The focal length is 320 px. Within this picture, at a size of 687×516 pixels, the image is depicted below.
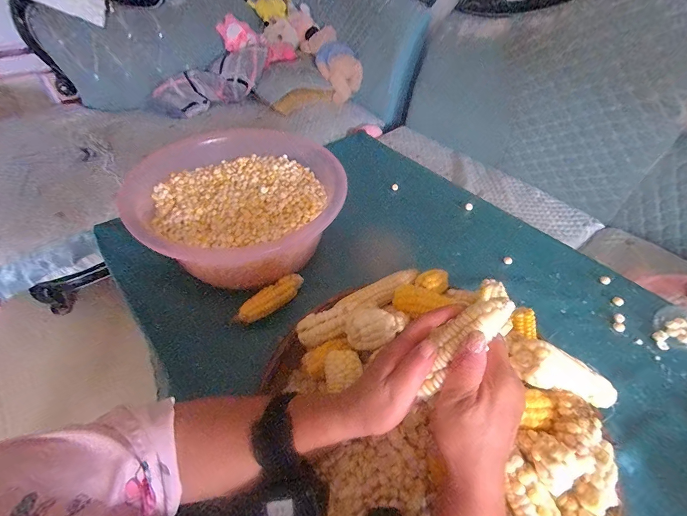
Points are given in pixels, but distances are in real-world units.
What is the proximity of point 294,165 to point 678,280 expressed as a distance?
3.625 feet

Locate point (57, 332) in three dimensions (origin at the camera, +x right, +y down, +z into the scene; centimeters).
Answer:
(-121.9, 31.9, 137.9)

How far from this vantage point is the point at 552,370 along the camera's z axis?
320 millimetres

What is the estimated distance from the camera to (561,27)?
104.5cm

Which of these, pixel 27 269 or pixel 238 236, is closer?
pixel 238 236

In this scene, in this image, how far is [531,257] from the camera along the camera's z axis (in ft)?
2.04

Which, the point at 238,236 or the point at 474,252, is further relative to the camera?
the point at 474,252

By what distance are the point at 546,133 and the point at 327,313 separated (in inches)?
47.12

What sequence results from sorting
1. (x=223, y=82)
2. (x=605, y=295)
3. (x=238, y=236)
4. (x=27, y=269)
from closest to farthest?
(x=238, y=236) → (x=605, y=295) → (x=27, y=269) → (x=223, y=82)

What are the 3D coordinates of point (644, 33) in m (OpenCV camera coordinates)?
(0.848, -0.633, 0.912)

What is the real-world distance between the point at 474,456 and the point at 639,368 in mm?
417

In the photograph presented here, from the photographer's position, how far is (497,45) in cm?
125.2

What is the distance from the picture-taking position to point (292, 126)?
149.8cm

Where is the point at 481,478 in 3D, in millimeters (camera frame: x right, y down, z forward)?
(98, 155, 229)

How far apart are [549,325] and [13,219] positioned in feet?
4.87

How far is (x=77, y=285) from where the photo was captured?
1.14 m

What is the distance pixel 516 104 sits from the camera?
1.23 meters

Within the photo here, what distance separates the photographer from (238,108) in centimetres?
151.3

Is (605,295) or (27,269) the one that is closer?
(605,295)

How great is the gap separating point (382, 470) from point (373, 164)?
625 millimetres

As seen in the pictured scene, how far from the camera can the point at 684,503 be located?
1.183ft

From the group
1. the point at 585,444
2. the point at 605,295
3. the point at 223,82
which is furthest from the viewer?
the point at 223,82

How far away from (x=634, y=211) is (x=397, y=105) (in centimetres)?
108.1
